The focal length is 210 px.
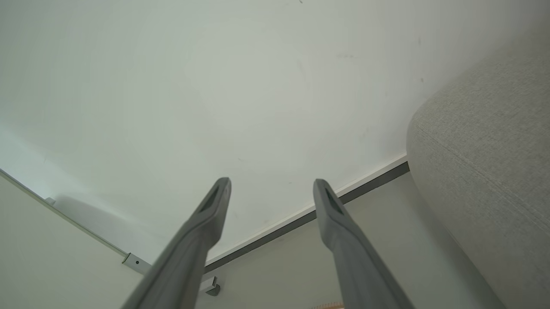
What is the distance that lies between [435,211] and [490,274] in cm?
14.5

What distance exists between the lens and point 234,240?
93.4 cm

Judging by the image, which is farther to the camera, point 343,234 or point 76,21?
point 76,21

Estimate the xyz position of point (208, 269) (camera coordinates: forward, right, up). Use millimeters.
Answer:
(1047, -329, -494)

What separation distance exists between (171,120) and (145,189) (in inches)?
13.01

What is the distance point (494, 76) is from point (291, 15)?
41.9 cm

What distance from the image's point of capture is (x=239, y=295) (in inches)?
32.25

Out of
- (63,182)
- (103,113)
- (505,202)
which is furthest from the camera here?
(63,182)

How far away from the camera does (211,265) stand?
1.02 metres

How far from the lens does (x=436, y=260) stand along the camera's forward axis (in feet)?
1.56

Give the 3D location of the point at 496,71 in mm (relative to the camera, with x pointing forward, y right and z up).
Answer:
(265, 304, 137)

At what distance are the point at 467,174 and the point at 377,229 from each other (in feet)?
1.41

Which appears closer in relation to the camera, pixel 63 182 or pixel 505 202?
pixel 505 202

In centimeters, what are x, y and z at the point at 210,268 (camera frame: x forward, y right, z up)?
(105.0, -31.9, -49.3)

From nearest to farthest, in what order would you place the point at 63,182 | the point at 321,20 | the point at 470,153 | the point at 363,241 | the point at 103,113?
the point at 363,241 < the point at 470,153 < the point at 321,20 < the point at 103,113 < the point at 63,182

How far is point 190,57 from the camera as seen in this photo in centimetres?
55.1

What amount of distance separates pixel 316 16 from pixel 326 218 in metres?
0.56

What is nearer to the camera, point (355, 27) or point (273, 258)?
point (355, 27)

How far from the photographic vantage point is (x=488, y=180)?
0.22 metres

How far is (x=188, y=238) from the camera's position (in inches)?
2.95

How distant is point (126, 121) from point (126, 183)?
266mm

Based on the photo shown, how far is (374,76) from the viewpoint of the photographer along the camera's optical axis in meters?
0.55

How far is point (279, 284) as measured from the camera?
73.5 cm
